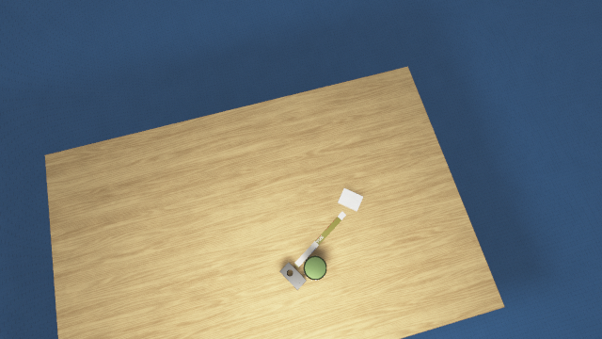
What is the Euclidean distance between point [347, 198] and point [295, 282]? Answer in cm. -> About 30.9 centimetres
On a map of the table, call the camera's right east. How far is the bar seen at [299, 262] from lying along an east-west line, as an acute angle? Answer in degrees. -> About 47°
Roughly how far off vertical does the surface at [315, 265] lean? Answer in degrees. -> About 90°
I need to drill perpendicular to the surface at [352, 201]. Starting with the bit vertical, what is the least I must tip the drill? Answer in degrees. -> About 1°
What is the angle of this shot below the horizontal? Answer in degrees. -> About 74°
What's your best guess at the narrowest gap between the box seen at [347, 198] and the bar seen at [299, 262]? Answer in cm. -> About 2.0 centimetres
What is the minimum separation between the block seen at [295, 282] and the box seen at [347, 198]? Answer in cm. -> About 24.4 centimetres
